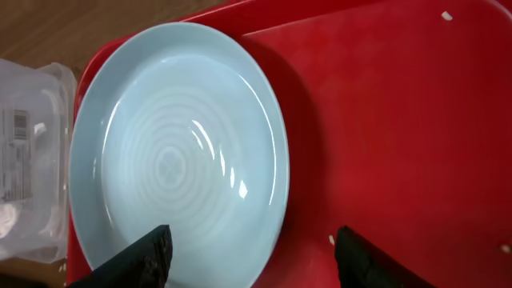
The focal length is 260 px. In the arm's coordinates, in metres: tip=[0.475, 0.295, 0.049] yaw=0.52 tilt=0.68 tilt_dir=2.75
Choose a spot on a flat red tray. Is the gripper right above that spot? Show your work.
Flat red tray: at (399, 120)
Spot straight below the gripper: (296, 215)
Gap right in the picture ≈ 0.052 m
Gap up in the picture ≈ 0.049 m
Picture right, in the arm's axes = (cos(yaw), sin(yaw)) = (cos(0.52), sin(0.52)) = (0.868, 0.497)
Picture up, in the arm's axes = (-sin(yaw), cos(yaw)) = (-0.497, 0.868)
Move = gap right × picture right + gap up × picture up = 0.052 × (0.868, 0.497) + 0.049 × (-0.497, 0.868) = (0.021, 0.068) m
Goal = tip + move = (0.475, 0.295) + (0.021, 0.068) = (0.496, 0.363) m
Length of the move = √(0.021² + 0.068²) = 0.071 m
Lined up (within 0.02 m)? 0.071 ≥ 0.02, so no
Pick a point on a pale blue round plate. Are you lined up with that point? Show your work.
Pale blue round plate: at (175, 152)
Spot straight below the gripper: (296, 215)
Gap right in the picture ≈ -0.087 m
Gap up in the picture ≈ 0.036 m
Picture right, in the arm's axes = (cos(yaw), sin(yaw)) = (cos(0.52), sin(0.52)) = (0.868, 0.497)
Picture up, in the arm's axes = (-sin(yaw), cos(yaw)) = (-0.497, 0.868)
Move = gap right × picture right + gap up × picture up = -0.087 × (0.868, 0.497) + 0.036 × (-0.497, 0.868) = (-0.093, -0.012) m
Goal = tip + move = (0.475, 0.295) + (-0.093, -0.012) = (0.382, 0.283) m
Length of the move = √((-0.093)² + (-0.012)²) = 0.094 m
Lined up (within 0.02 m)? 0.094 ≥ 0.02, so no
